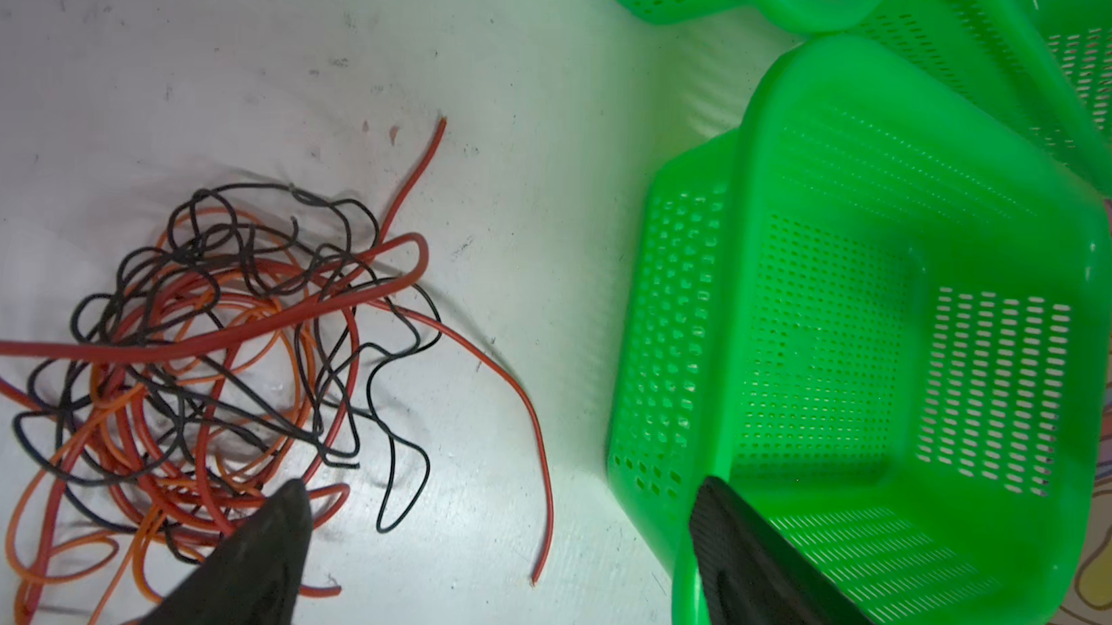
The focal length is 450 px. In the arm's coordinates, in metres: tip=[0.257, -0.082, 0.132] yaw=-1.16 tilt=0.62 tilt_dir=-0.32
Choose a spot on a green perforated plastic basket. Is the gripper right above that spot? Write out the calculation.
Green perforated plastic basket: pixel (1013, 9)
Going straight down, the gripper lands at: (378, 362)
Error right in the image ≈ 0.315 m
Error up in the image ≈ 0.166 m
Image right, in the arm's axes = (cos(yaw), sin(yaw)) = (cos(-1.16), sin(-1.16)) = (0.399, -0.917)
Image up, in the arm's axes = (-sin(yaw), cos(yaw)) = (0.917, 0.399)
Move = error right * image right + error up * image up = 0.315 * (0.399, -0.917) + 0.166 * (0.917, 0.399) = (0.278, -0.223) m
Goal = tip + move = (0.257, -0.082) + (0.278, -0.223) = (0.535, -0.305) m
Distance to move = sqrt(0.278^2 + (-0.223)^2) = 0.356 m
Lined up (within 0.02 m)? 0.356 >= 0.02, so no
